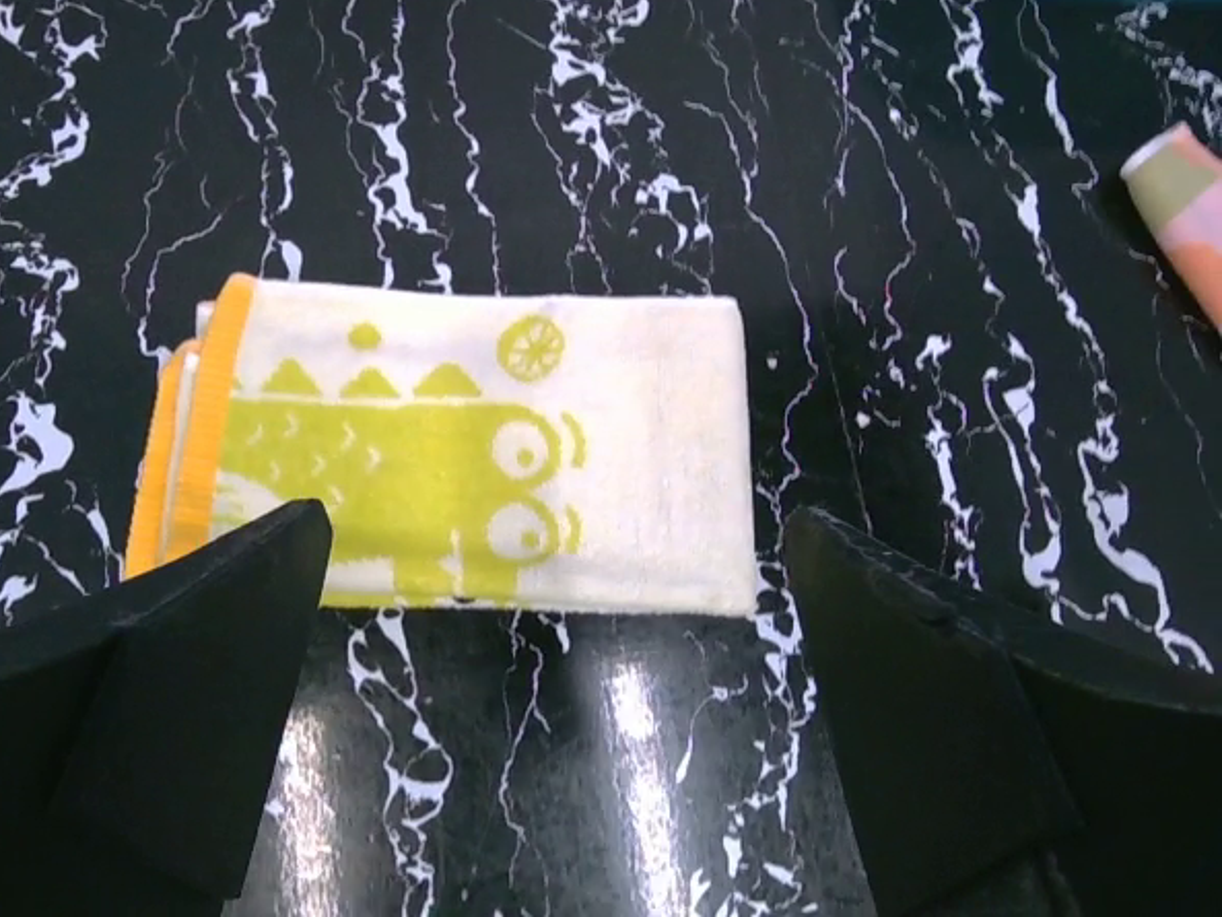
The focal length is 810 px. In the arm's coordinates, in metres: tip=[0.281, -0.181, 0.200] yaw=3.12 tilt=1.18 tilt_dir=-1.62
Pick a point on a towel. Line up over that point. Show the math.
Towel: at (542, 452)
Going straight down, the gripper lands at: (518, 619)
Error right in the image ≈ 0.008 m
Error up in the image ≈ 0.067 m
Image right, in the arm's axes = (cos(yaw), sin(yaw)) = (cos(3.12), sin(3.12)) = (-1.000, 0.022)
Image up, in the arm's axes = (-sin(yaw), cos(yaw)) = (-0.022, -1.000)
Move = error right × image right + error up × image up = 0.008 × (-1.000, 0.022) + 0.067 × (-0.022, -1.000) = (-0.009, -0.067) m
Target = tip + move = (0.281, -0.181) + (-0.009, -0.067) = (0.272, -0.248) m
Length of the move = √((-0.009)² + (-0.067)²) = 0.068 m
Already lined up (within 0.02 m)? 0.068 ≥ 0.02, so no
